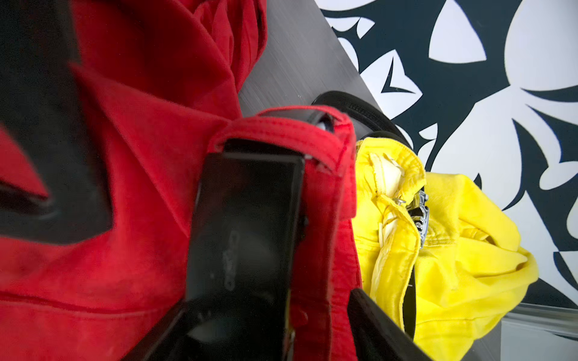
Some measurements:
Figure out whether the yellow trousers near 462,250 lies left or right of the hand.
right
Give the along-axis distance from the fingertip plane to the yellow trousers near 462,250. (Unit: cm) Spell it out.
sixteen centimetres
